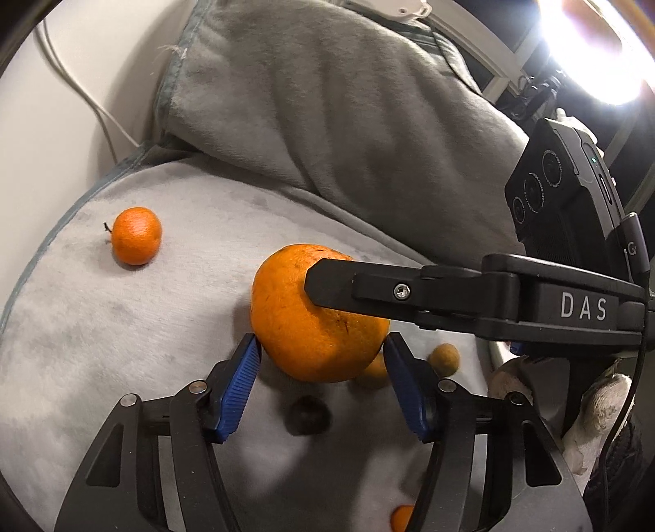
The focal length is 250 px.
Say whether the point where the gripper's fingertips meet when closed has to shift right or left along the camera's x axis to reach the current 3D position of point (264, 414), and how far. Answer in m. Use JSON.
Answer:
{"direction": "left", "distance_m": 0.031}

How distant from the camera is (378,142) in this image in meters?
0.195

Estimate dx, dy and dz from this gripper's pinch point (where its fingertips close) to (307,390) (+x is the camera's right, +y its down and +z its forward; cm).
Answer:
(-0.9, 3.5, 0.6)

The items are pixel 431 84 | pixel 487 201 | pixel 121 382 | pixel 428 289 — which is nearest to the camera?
pixel 428 289

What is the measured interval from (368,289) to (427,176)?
0.597ft

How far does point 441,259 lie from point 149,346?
0.312 m

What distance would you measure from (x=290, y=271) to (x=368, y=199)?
172 mm

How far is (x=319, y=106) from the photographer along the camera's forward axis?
0.600 feet

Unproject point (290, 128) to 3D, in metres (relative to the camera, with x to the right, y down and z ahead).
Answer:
(-0.029, -0.130, 0.200)

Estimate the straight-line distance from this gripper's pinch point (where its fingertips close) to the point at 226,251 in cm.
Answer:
9.3

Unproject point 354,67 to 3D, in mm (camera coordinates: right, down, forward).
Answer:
(26, -166, 153)

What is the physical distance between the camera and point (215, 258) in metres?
0.162

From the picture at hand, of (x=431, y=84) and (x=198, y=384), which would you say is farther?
(x=431, y=84)

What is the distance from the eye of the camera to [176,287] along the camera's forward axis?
0.137m

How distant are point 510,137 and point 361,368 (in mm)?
252

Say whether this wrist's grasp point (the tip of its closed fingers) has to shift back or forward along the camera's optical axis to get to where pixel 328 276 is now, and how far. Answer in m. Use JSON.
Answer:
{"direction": "back", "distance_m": 0.037}

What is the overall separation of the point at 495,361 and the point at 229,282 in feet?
0.912

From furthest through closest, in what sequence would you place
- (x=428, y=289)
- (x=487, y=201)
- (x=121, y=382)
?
(x=487, y=201) → (x=121, y=382) → (x=428, y=289)

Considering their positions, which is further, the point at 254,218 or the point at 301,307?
the point at 254,218

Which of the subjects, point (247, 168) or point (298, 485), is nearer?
point (298, 485)

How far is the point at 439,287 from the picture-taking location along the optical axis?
0.064 metres

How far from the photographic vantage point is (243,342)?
10.5 cm

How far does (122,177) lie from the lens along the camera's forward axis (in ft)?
0.511

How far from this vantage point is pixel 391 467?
0.122 meters

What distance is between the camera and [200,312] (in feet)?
0.444

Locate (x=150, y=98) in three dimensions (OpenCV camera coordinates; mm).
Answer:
(-165, -166, 155)

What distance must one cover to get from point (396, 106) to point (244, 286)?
0.605 ft
